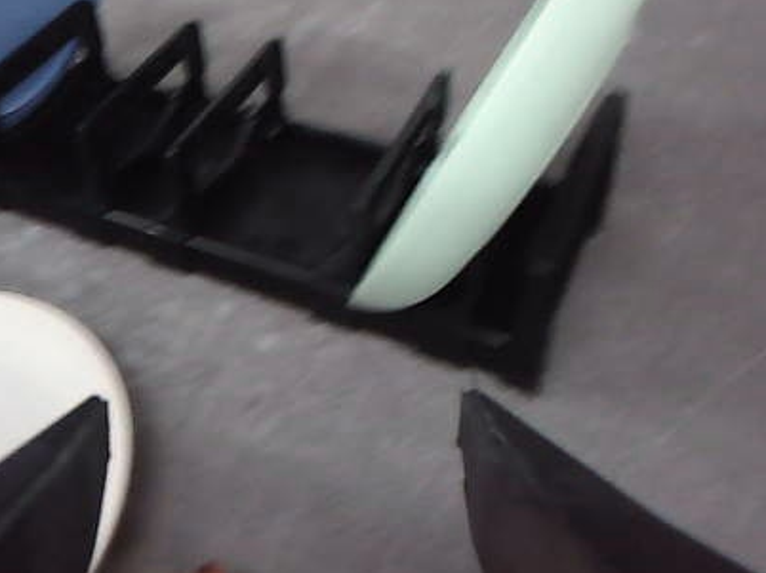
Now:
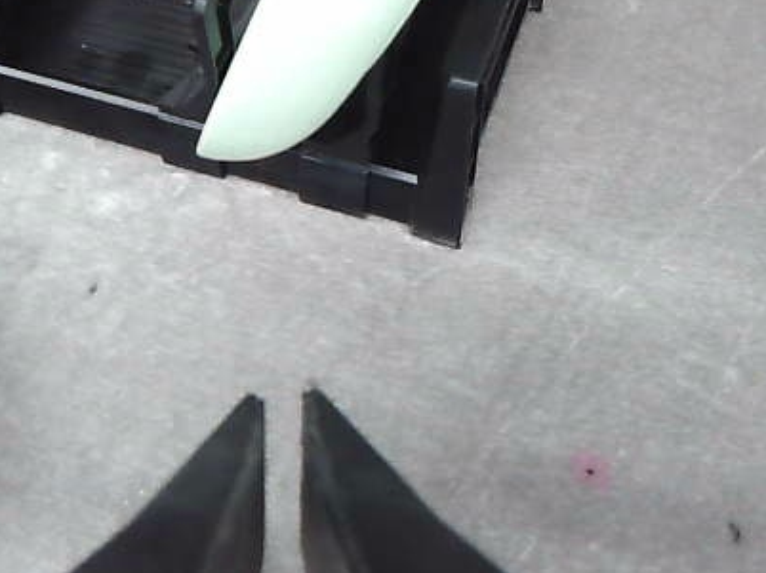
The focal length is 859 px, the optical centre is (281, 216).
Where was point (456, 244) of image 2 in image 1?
[534, 394]
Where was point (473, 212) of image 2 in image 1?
[547, 372]
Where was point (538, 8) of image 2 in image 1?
[595, 232]
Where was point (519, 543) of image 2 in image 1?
out of view
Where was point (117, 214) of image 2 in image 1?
[274, 350]
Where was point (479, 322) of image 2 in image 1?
hidden
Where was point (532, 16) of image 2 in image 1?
[590, 237]
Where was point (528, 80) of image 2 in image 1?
[590, 282]
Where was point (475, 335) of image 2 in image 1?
hidden
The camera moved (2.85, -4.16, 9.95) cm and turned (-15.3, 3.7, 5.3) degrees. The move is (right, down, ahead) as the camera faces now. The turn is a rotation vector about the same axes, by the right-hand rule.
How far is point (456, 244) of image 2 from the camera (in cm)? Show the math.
In image 1: (534, 394)
Lens distortion: small
Corrected for the turn = (534, 394) rotated by (15.3, -3.7, -5.3) degrees = (475, 141)
Disparity in y = 141 - 244 = -103 px
Pixels from centre = 141 - 216 = -75 px
Depth = (focal length × move down - pixels from centre × move ahead) / disparity = (859 × (-4.16) - (-75) × 9.95) / (-103) = (-3573.44 - (-746.25)) / (-103) = -2827.19 / (-103) = 27.4 cm
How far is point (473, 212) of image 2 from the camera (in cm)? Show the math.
In image 1: (547, 372)
Lens distortion: small
Corrected for the turn = (547, 372) rotated by (15.3, -3.7, -5.3) degrees = (487, 118)
Disparity in y = 118 - 212 = -94 px
Pixels from centre = 118 - 216 = -98 px
Depth = (focal length × move down - pixels from centre × move ahead) / disparity = (859 × (-4.16) - (-98) × 9.95) / (-94) = (-3573.44 - (-975.1)) / (-94) = -2598.34 / (-94) = 27.6 cm
